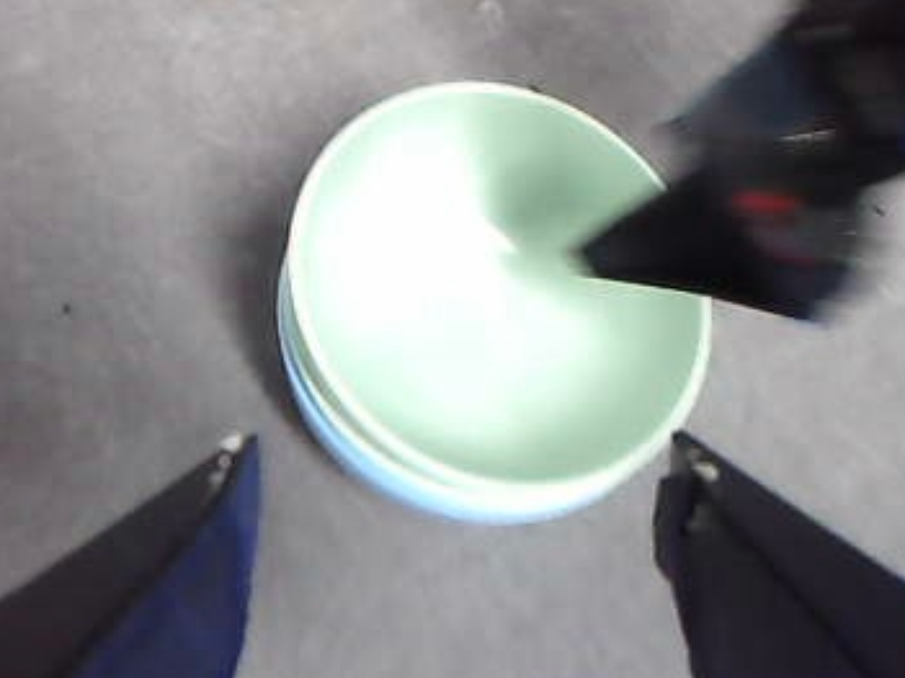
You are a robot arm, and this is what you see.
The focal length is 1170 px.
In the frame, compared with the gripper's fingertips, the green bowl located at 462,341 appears higher.
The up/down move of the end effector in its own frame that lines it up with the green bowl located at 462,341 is 11.0 centimeters down.
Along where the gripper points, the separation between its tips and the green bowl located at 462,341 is 26.6 centimeters.
